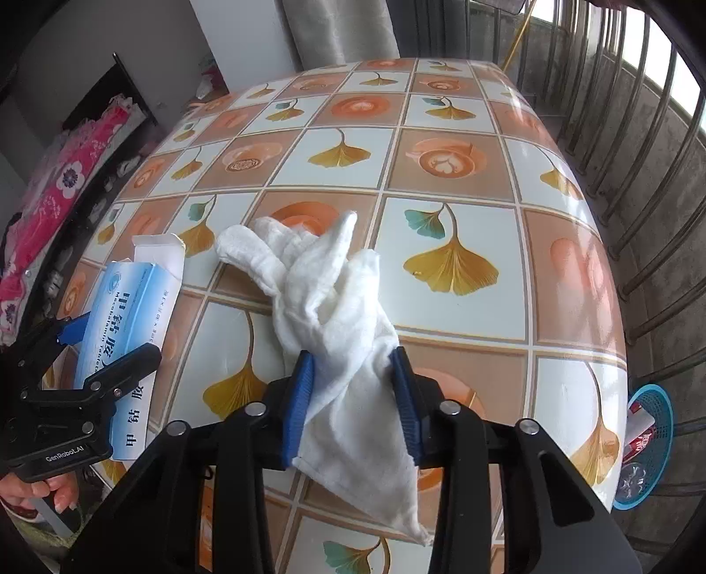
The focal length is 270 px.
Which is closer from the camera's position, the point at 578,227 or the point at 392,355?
the point at 392,355

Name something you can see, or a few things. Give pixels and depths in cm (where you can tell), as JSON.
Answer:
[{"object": "blue basket", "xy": [662, 441]}, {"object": "table", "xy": [441, 163], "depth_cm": 19.5}]

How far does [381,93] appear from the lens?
28.7 centimetres

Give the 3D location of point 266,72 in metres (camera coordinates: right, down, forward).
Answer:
(-0.286, -0.745, 0.654)

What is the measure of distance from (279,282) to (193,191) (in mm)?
194

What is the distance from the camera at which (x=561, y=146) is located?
2.895 feet

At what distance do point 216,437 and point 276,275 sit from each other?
9.0cm

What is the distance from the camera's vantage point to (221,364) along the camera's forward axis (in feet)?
0.486

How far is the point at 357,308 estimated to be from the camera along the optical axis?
12.1cm

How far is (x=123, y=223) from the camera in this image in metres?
0.251

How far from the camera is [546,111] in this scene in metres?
0.849

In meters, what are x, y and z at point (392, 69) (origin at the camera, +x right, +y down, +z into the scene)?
(0.070, -0.374, 0.336)

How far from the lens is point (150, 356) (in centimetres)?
12.1

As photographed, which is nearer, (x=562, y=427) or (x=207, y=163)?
(x=562, y=427)

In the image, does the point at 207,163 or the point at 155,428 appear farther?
the point at 207,163

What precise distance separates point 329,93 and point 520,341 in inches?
14.87

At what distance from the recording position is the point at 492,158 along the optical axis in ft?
0.618

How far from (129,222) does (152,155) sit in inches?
7.60
